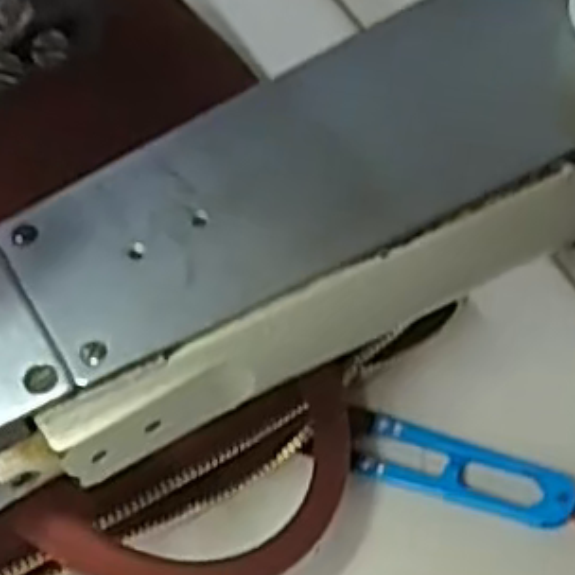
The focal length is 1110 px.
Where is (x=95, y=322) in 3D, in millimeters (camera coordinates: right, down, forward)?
(-39, 7, 235)

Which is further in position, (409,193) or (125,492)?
(125,492)

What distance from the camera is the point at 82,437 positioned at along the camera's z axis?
23.5 cm

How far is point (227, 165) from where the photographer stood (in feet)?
0.821

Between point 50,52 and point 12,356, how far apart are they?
0.206 feet

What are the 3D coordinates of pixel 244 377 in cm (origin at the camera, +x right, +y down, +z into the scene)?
(-0.9, 2.0, 24.9)

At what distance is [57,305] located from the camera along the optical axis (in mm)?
237

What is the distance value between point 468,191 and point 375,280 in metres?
0.029

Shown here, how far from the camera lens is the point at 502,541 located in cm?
33.6

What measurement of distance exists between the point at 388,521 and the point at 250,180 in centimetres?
14.3

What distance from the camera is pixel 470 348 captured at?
1.223 ft

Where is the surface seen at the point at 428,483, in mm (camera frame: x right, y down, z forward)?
(45, 62, 350)

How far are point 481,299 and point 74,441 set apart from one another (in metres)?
0.184

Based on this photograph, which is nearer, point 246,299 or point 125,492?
point 246,299

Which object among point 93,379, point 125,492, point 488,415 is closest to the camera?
point 93,379

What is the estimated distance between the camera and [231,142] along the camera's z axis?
0.830 ft

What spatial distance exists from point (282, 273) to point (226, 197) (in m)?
0.022

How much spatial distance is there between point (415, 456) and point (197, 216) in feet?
0.475

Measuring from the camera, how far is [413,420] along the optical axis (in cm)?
36.3

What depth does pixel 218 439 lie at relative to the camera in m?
0.340

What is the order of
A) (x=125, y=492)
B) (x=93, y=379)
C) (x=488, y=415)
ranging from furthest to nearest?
(x=488, y=415)
(x=125, y=492)
(x=93, y=379)

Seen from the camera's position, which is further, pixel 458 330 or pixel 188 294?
pixel 458 330

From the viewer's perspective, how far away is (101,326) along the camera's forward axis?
0.234 meters
